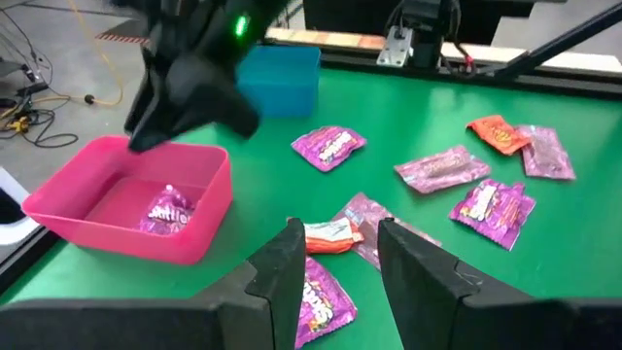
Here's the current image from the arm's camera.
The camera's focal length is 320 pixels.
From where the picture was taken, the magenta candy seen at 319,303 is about 28.6 centimeters away.
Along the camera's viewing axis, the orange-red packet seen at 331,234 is 33.4 centimeters out.
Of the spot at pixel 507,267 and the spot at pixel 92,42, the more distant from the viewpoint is the spot at pixel 92,42.
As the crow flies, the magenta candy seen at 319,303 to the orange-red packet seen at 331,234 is 7.4 centimeters.
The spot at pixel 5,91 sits 236.6 centimeters from the camera.
